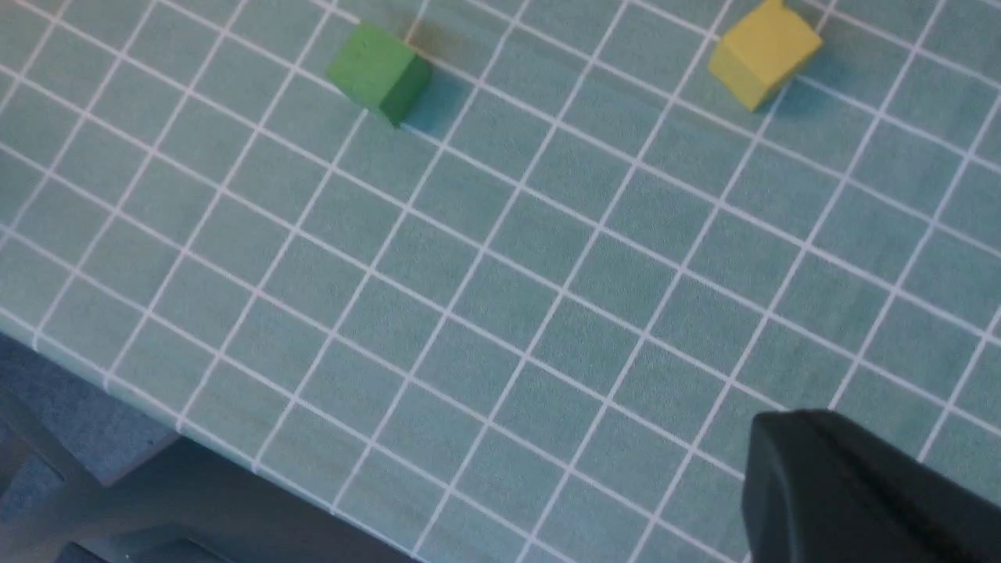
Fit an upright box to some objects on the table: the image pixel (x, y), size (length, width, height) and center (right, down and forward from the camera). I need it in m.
- green cube: [374, 69]; [0.040, 0.039, 0.034]; [-0.062, -0.107, 0.382] m

